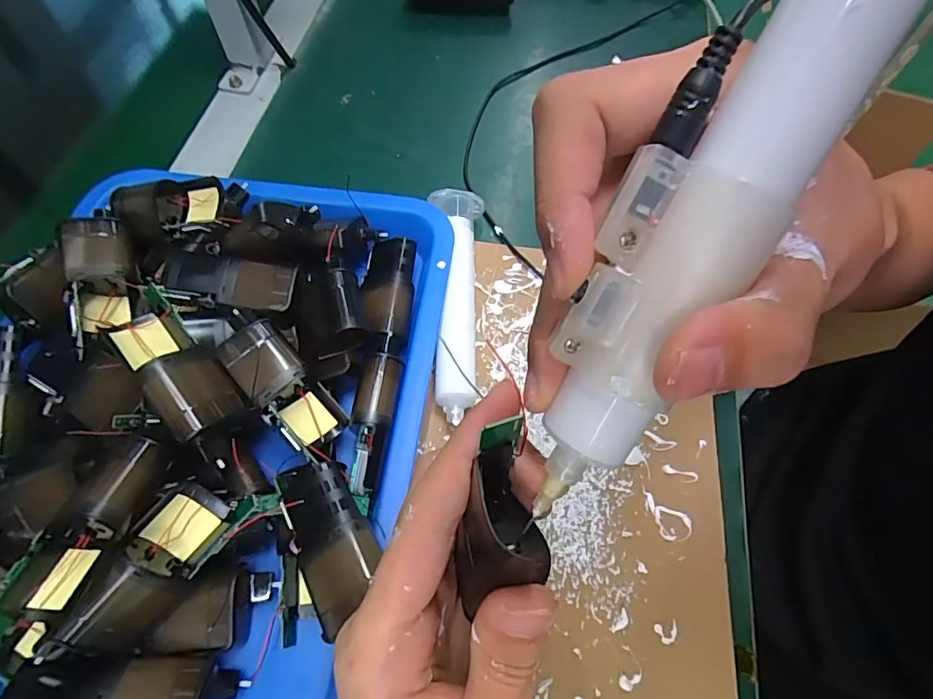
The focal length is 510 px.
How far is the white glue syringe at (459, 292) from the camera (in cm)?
34.7
